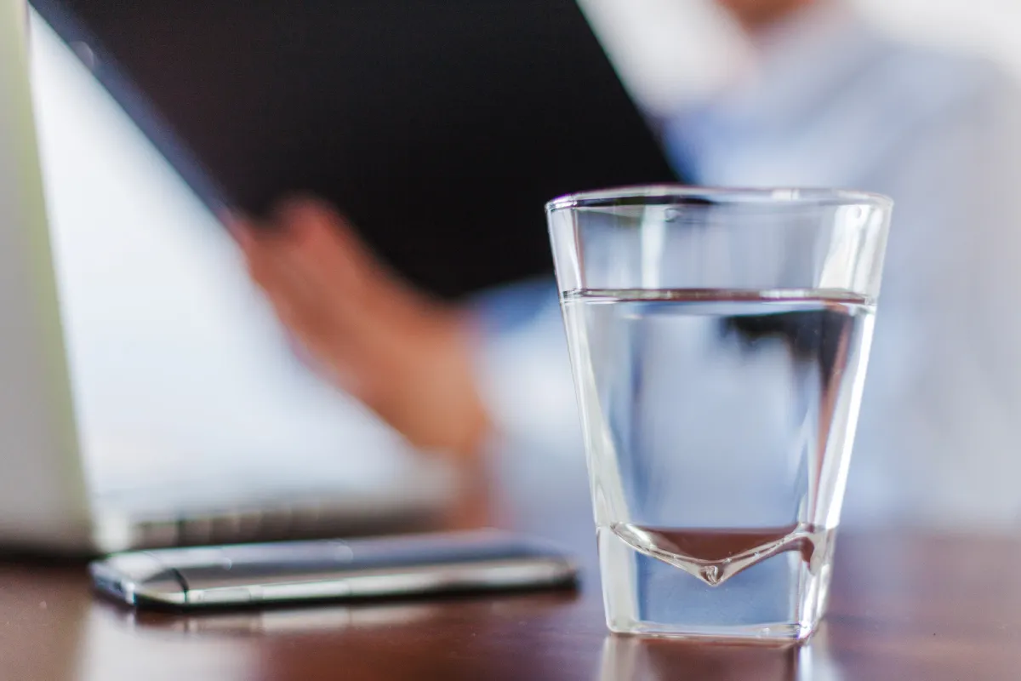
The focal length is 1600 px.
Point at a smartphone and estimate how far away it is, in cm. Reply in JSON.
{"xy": [331, 571], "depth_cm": 39.5}
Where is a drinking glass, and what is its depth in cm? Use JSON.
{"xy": [718, 394], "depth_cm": 34.4}
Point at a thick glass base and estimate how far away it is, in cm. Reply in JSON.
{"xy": [723, 603], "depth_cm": 34.8}
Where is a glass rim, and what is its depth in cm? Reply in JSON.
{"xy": [718, 196], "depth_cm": 33.8}
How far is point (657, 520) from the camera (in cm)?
34.7
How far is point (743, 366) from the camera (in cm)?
34.5
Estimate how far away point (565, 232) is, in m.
0.35
